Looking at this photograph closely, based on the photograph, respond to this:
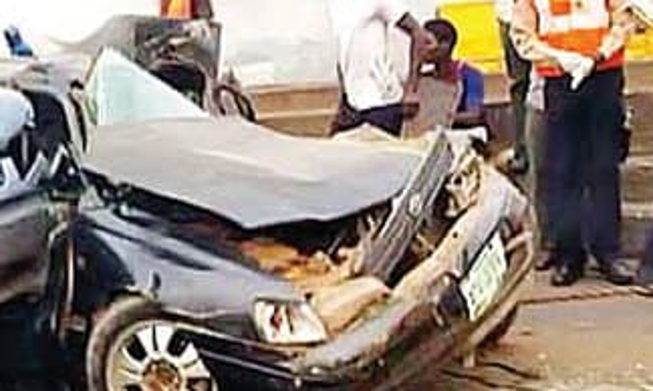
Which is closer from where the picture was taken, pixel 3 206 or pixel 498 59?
pixel 3 206

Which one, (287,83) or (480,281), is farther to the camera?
(287,83)

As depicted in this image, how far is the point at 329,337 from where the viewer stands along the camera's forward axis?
17.5 ft

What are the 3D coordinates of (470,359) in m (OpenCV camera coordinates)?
(0.50, 0.57, 6.48)

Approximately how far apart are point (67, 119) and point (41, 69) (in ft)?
3.00

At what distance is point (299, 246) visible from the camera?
18.6 ft

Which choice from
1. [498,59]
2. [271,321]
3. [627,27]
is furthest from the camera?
[498,59]

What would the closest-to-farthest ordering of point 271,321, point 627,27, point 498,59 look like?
point 271,321, point 627,27, point 498,59

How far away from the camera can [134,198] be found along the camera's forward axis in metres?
5.77

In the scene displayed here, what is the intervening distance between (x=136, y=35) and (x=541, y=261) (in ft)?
7.65

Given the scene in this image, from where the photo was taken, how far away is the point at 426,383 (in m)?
6.17

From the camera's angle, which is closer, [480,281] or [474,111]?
[480,281]

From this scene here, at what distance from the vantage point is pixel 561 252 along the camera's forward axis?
862 cm

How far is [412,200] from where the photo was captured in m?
5.82

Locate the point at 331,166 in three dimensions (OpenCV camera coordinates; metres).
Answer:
(0.02, -0.10, 6.06)

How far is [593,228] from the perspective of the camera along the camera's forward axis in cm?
862

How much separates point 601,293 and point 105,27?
3020 millimetres

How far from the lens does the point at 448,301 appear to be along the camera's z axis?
5.62m

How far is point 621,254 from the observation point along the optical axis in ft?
29.4

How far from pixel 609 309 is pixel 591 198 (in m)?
0.93

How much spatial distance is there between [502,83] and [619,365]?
5094mm

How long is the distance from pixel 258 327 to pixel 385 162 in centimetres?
103

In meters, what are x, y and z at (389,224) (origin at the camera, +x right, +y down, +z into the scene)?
(0.20, 0.09, 5.74)
